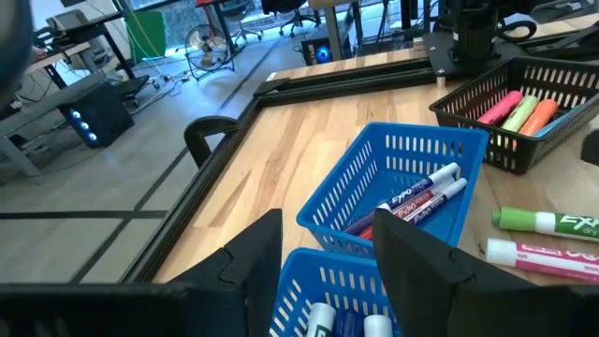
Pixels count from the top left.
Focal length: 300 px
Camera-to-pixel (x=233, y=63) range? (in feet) 14.2
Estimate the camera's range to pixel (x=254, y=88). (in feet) 10.8
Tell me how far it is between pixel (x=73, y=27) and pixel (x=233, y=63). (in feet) 6.1
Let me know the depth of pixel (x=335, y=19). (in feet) 5.5
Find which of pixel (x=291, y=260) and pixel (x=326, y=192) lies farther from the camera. pixel (x=326, y=192)
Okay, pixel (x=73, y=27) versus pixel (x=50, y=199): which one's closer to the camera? pixel (x=50, y=199)
